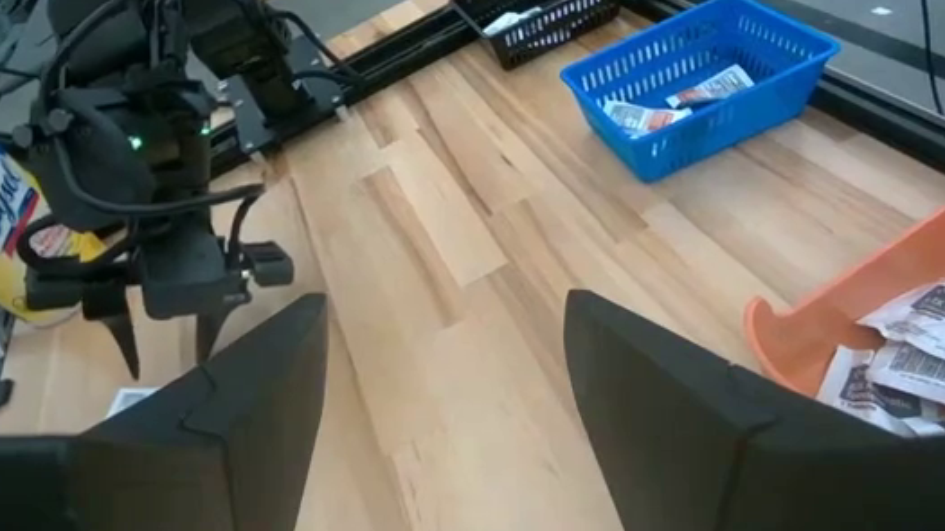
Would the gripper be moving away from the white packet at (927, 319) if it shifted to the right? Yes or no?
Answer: no
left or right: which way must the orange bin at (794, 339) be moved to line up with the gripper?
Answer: left
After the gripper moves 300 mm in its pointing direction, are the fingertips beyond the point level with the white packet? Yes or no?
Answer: yes
